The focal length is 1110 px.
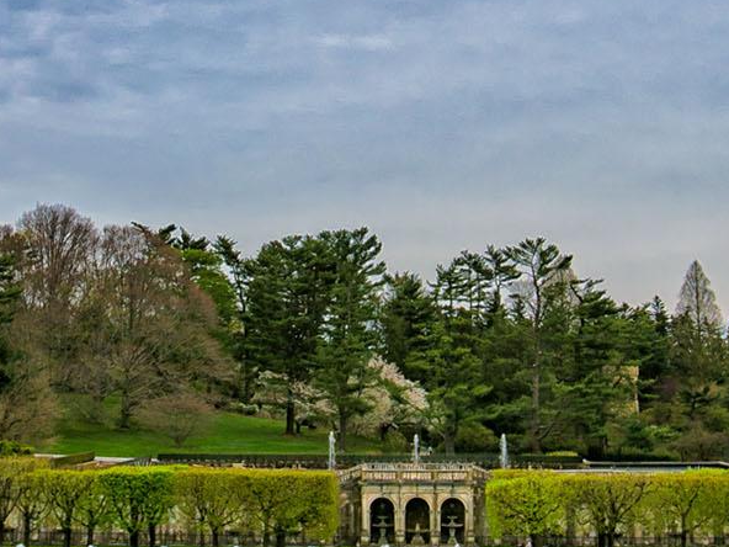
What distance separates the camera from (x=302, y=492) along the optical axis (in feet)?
161

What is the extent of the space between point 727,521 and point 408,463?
15646 millimetres

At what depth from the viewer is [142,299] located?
73025mm

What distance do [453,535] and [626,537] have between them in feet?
25.5

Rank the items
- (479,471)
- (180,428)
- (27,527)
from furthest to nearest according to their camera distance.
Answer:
(180,428) > (479,471) > (27,527)

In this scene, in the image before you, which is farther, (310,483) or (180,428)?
(180,428)

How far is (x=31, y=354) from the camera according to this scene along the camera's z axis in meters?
65.7

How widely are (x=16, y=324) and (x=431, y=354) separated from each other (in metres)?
27.0

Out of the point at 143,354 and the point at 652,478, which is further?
the point at 143,354

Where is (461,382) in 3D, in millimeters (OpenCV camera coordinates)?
(6369, 7332, 75170)

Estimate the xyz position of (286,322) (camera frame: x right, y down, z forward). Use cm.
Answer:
(-573, 352, 7990)

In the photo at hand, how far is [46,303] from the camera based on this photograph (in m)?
71.4

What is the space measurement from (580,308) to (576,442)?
29.0ft

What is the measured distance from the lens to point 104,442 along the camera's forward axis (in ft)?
227

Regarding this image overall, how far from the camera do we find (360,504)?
54605 mm

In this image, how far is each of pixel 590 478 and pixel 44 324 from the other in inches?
1435

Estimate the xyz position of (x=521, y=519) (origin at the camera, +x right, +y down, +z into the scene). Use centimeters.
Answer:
(686, 1088, 4981)

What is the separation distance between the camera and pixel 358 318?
7757cm

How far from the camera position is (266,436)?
3063 inches

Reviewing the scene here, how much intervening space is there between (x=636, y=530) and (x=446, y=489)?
903 cm

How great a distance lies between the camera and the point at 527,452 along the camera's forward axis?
2941 inches

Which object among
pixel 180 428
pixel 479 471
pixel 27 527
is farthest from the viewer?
pixel 180 428

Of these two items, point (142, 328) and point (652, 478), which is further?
point (142, 328)
